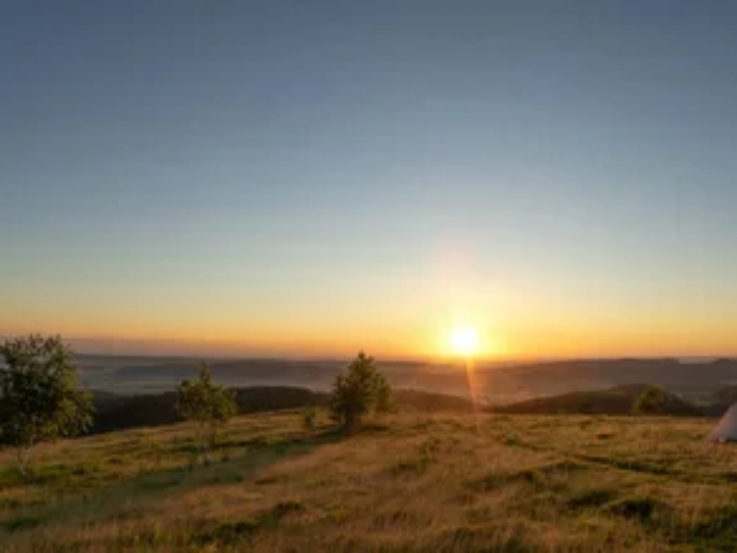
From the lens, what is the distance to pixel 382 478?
95.3 ft

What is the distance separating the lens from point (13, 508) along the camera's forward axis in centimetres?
2724

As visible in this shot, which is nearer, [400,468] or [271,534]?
[271,534]

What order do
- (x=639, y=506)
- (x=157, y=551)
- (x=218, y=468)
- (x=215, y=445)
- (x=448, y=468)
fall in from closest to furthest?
(x=157, y=551) → (x=639, y=506) → (x=448, y=468) → (x=218, y=468) → (x=215, y=445)

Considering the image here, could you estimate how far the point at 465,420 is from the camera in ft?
221

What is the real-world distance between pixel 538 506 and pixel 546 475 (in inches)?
242

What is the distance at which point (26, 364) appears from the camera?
39.3 metres

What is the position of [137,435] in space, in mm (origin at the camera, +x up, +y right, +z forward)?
(-13541, -19404, 68362)

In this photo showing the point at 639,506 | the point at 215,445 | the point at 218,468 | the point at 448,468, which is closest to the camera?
the point at 639,506

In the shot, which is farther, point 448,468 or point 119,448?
point 119,448

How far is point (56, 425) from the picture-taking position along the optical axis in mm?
39551

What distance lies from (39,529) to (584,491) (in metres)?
14.6

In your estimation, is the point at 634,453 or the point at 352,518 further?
the point at 634,453

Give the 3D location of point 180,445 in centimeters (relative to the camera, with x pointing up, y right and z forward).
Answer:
(-1112, -1218, 5253)

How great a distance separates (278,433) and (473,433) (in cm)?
1515

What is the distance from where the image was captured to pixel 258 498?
2477 cm

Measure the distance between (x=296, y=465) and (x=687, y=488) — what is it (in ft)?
61.2

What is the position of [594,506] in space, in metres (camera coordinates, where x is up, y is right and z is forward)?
(-6.03, 5.93, 20.02)

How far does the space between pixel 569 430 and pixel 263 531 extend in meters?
36.1

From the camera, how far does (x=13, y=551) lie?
1645 centimetres

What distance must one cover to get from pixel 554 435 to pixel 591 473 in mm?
21110

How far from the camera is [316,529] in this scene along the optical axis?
59.2 feet

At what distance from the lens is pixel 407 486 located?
84.0 feet
